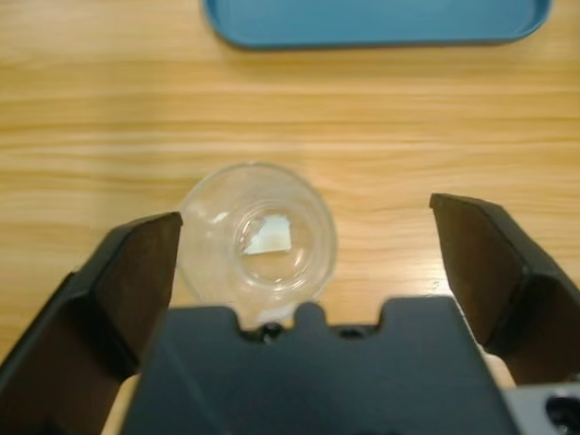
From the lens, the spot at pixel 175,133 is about 236 mm away.
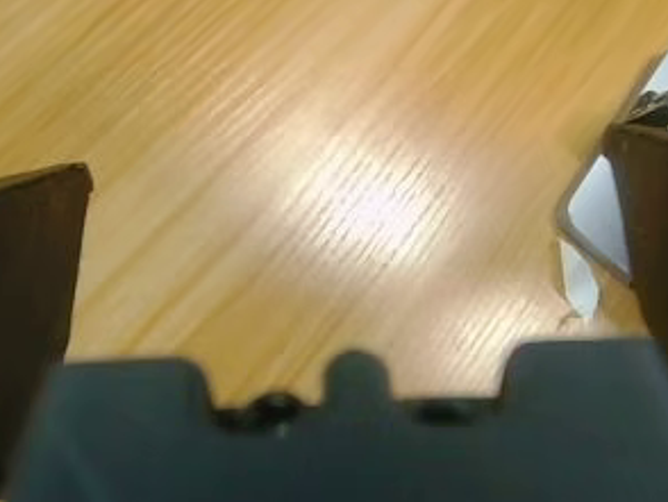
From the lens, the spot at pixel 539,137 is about 283 mm away.
